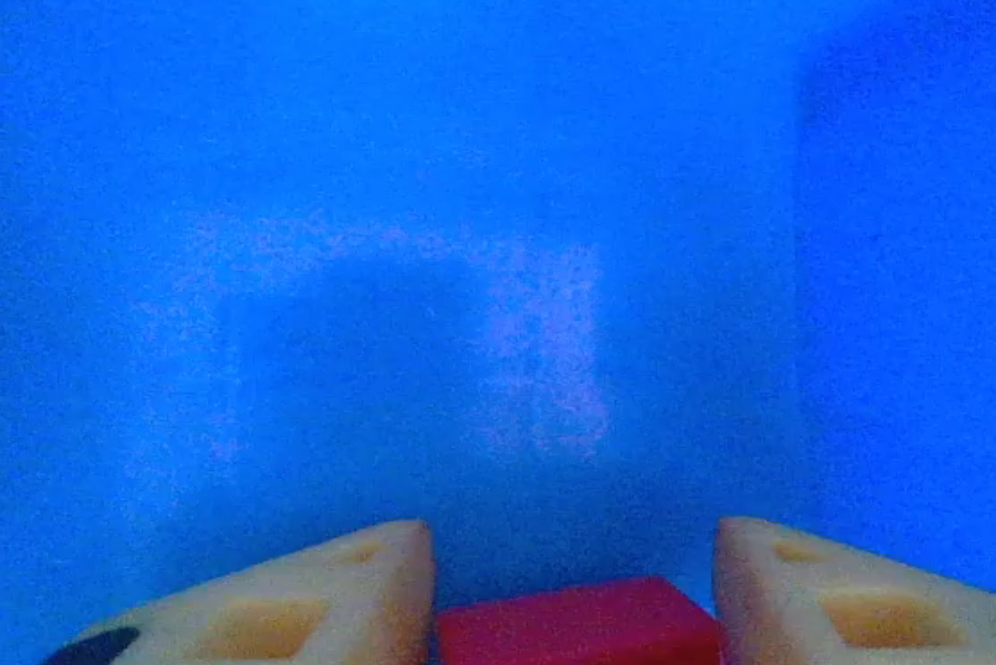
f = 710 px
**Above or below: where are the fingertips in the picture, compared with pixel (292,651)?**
above

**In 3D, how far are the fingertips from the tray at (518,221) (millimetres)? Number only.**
47

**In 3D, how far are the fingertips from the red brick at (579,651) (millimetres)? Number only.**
14

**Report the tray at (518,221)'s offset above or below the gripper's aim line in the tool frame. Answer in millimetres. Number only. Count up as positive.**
36

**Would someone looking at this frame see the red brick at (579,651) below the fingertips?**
yes

